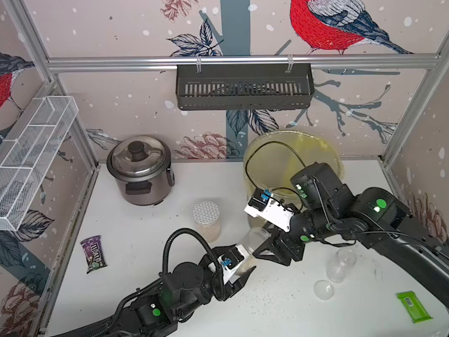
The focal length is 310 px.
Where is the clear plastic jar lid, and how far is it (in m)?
(322, 289), 0.908 m
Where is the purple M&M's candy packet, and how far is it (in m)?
(95, 259), 0.947 m
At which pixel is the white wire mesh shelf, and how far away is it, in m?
(54, 113), 0.947 m
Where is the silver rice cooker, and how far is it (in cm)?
(140, 165), 98.7 cm
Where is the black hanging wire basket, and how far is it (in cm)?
(225, 86), 108.0 cm
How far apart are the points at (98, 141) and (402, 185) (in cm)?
119.3
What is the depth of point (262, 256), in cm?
62.3
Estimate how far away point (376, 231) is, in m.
0.440
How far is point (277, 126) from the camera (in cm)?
117.5
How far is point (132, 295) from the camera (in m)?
0.610
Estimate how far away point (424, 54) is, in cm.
94.3
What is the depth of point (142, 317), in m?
0.574
